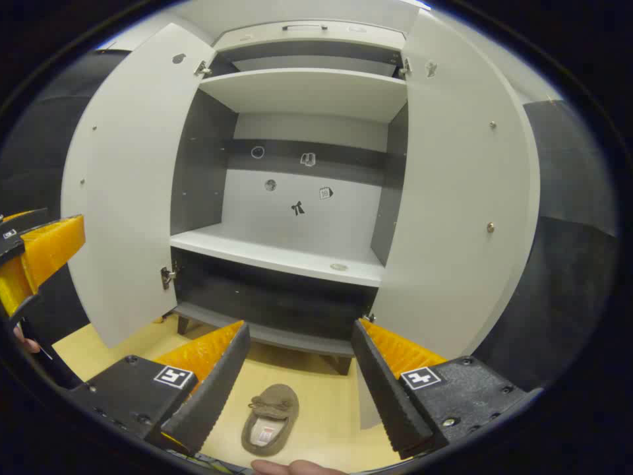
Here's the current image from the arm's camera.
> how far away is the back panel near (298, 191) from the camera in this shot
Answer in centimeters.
63.4 centimeters
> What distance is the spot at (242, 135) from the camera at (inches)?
24.1 inches
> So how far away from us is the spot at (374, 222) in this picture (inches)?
24.5 inches
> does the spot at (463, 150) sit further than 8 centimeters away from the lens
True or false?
true
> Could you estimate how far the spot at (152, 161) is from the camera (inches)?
11.6 inches
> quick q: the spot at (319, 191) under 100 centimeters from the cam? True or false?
true
